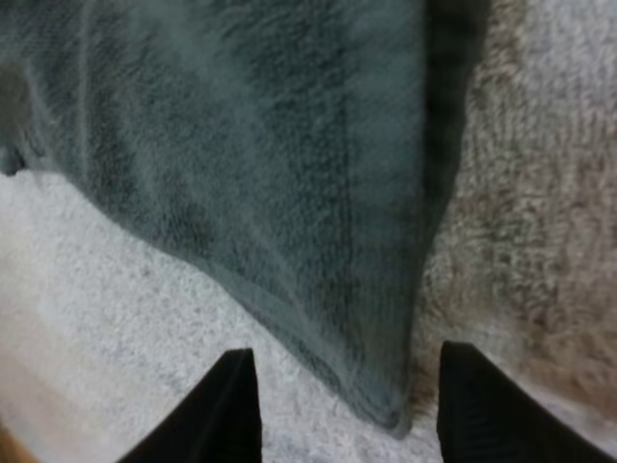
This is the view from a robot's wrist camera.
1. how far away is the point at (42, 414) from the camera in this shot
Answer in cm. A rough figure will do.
44 centimetres
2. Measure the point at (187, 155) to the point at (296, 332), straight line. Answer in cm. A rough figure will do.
6 centimetres
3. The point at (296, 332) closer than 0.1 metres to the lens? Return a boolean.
false
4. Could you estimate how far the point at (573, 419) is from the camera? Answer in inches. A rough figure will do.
6 inches
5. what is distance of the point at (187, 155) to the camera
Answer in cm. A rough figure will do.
17 centimetres
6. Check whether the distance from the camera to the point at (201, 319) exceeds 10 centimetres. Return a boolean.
true
